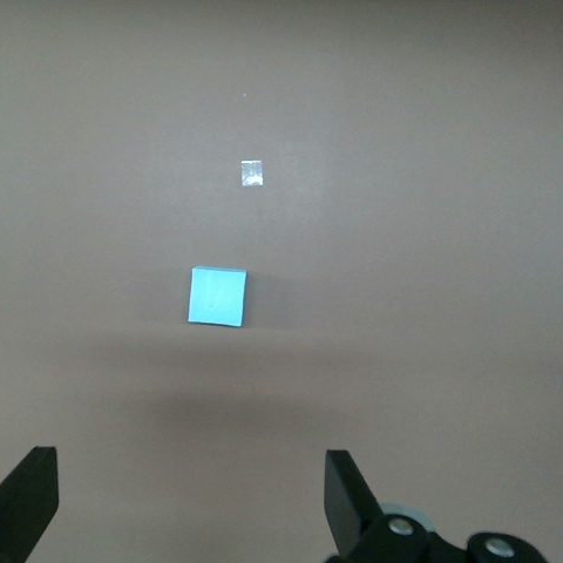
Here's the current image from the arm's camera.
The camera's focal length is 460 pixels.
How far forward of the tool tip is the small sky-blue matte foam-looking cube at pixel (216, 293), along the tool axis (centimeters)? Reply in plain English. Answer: The small sky-blue matte foam-looking cube at pixel (216, 293): 35.6 centimetres.
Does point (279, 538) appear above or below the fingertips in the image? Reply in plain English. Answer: In the image, point (279, 538) is below the fingertips.
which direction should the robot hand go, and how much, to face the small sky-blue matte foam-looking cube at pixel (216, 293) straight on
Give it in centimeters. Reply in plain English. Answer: You'd go 0.4 centimetres right and 2.3 centimetres up.
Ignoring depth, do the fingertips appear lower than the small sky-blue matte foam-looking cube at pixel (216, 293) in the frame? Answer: Yes.
